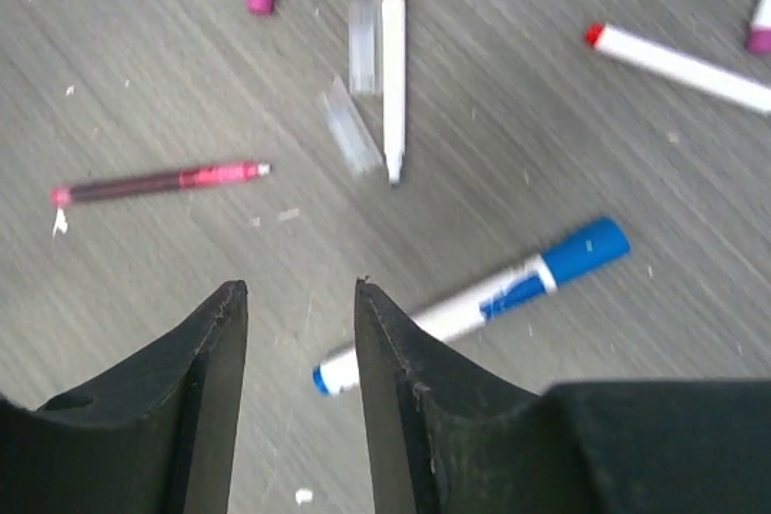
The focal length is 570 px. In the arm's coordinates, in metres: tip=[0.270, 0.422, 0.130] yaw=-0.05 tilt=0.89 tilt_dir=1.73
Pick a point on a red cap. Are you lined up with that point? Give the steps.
Red cap: pixel (596, 29)
Spot straight below the gripper: (361, 257)
Gap right in the image ≈ 0.095 m
Gap up in the image ≈ 0.093 m
Image right, in the arm's axes = (cos(yaw), sin(yaw)) = (cos(-0.05), sin(-0.05)) = (0.999, -0.050)
Image up, in the arm's axes = (-sin(yaw), cos(yaw)) = (0.050, 0.999)
Move = gap right × image right + gap up × image up = 0.095 × (0.999, -0.050) + 0.093 × (0.050, 0.999) = (0.100, 0.088) m
New position = tip + move = (0.270, 0.422) + (0.100, 0.088) = (0.370, 0.510) m
Length of the move = √(0.100² + 0.088²) = 0.133 m
Lined up (within 0.02 m)? 0.133 ≥ 0.02, so no
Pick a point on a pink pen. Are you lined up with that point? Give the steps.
Pink pen: pixel (194, 178)
Spot straight below the gripper: (361, 257)
Gap right in the image ≈ -0.080 m
Gap up in the image ≈ 0.037 m
Image right, in the arm's axes = (cos(yaw), sin(yaw)) = (cos(-0.05), sin(-0.05)) = (0.999, -0.050)
Image up, in the arm's axes = (-sin(yaw), cos(yaw)) = (0.050, 0.999)
Move = gap right × image right + gap up × image up = -0.080 × (0.999, -0.050) + 0.037 × (0.050, 0.999) = (-0.078, 0.041) m
New position = tip + move = (0.270, 0.422) + (-0.078, 0.041) = (0.192, 0.463) m
Length of the move = √((-0.078)² + 0.041²) = 0.088 m
Lined up (within 0.02 m)? 0.088 ≥ 0.02, so no
